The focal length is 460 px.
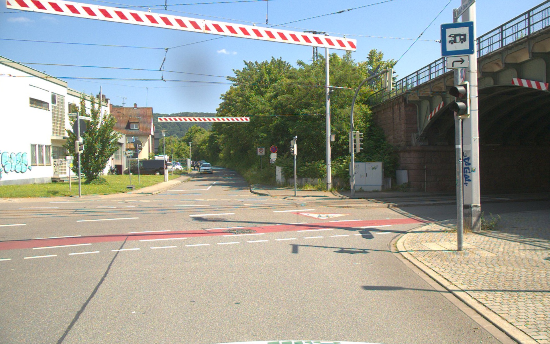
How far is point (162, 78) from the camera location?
689 inches

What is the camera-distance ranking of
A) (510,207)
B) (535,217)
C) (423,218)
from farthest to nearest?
(510,207)
(423,218)
(535,217)

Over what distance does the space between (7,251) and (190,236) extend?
367cm

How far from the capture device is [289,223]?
13072mm

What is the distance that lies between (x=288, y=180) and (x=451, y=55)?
23978 mm

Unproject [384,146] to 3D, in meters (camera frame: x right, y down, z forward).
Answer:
(6.86, -1.42, 30.15)

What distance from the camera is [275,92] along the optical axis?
125 ft

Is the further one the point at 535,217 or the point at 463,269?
the point at 535,217

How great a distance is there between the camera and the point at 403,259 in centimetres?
841

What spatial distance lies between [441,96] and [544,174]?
514 inches

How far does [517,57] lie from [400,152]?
12437 millimetres

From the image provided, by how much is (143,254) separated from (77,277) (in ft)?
5.83

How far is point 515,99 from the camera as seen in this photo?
2648 centimetres

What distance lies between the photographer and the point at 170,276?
6.95m

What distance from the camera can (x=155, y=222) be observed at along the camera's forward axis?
1319 centimetres

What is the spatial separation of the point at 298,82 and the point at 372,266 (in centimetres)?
2406

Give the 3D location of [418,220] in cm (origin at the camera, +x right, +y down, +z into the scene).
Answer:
(435, 153, 1443)

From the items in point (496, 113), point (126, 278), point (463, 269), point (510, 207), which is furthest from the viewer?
point (496, 113)

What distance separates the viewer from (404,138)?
2946cm

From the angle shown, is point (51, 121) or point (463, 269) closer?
point (463, 269)

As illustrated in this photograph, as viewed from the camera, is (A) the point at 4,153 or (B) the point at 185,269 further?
(A) the point at 4,153

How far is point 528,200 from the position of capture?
68.0 feet

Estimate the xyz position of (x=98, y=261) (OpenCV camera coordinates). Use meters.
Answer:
(-3.07, 1.50, 7.86)
